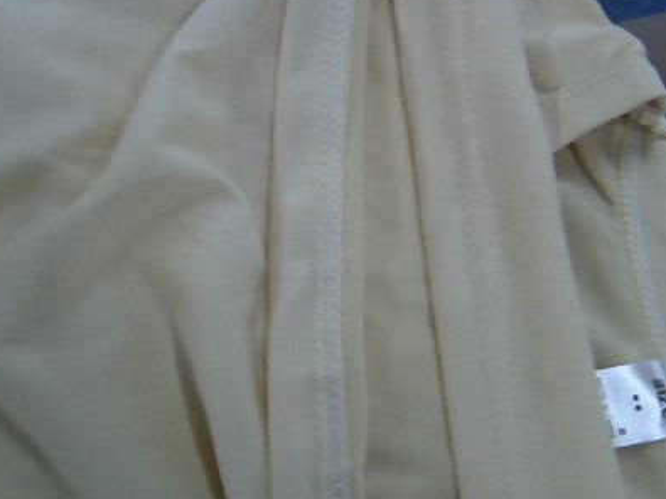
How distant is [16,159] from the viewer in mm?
211

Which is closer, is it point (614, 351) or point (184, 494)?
point (184, 494)

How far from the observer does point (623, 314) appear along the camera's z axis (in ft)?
0.717

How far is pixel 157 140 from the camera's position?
21.1 centimetres

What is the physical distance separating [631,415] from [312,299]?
8.9 centimetres

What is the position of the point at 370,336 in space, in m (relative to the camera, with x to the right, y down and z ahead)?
(0.010, 0.023, 0.205)

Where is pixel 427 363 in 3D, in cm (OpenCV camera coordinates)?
(2.4, 3.0, 20.4)

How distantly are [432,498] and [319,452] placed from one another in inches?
1.34

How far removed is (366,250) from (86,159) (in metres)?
0.082

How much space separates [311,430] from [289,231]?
5.3cm

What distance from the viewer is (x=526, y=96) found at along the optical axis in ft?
0.721

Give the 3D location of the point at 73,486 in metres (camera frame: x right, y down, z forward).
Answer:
(-0.064, 0.059, 0.188)

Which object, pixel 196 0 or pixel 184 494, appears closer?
pixel 184 494

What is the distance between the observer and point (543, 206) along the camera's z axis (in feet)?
0.692

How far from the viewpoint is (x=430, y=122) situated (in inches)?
8.60

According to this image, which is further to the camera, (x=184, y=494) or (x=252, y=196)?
(x=252, y=196)

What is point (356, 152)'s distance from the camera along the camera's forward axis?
215mm

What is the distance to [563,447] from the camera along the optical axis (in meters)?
0.195

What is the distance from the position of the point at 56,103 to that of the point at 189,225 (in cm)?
5.4

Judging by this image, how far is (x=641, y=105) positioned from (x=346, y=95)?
85 mm

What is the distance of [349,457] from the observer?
183mm
